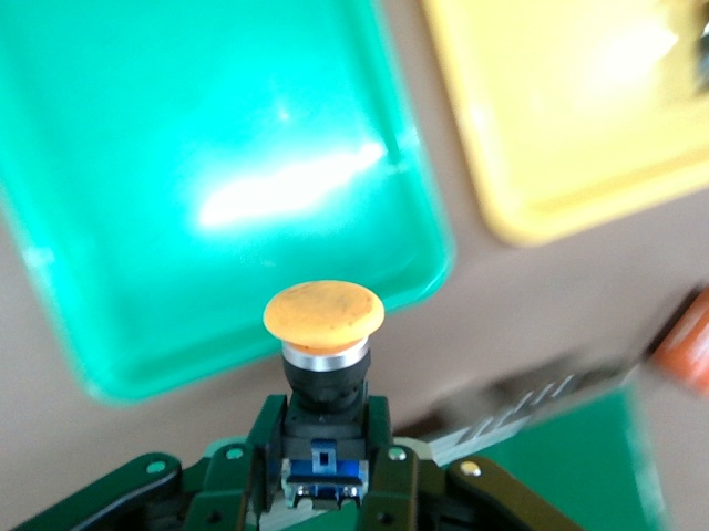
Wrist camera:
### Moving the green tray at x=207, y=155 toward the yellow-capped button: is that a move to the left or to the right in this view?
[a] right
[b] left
a

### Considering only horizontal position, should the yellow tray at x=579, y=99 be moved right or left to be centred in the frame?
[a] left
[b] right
a

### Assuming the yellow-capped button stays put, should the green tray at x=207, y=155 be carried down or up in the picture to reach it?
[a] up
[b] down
b

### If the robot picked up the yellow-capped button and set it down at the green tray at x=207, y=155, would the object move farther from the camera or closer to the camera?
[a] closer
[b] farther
b

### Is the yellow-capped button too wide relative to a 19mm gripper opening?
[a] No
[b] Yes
b

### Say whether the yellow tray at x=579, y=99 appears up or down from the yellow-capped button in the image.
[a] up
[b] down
a

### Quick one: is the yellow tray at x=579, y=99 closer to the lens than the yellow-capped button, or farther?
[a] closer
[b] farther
b

